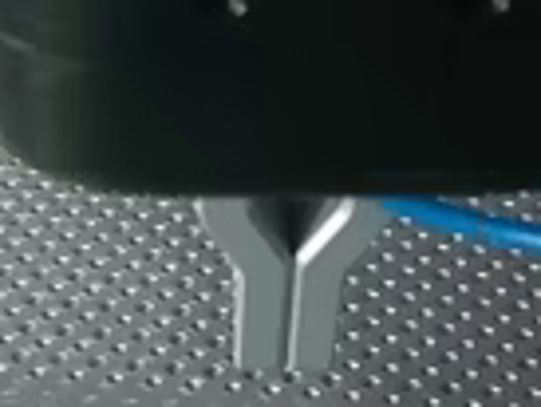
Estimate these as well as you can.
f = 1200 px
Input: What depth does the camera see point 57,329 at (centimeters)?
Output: Depth: 61.8 cm.
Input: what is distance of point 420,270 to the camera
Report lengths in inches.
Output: 26.2 in.
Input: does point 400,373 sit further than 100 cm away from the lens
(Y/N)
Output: N
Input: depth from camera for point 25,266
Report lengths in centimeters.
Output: Depth: 65.1 cm.
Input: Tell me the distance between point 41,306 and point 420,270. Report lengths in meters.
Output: They're about 0.208 m apart.
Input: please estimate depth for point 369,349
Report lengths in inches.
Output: It's 24.5 in away.
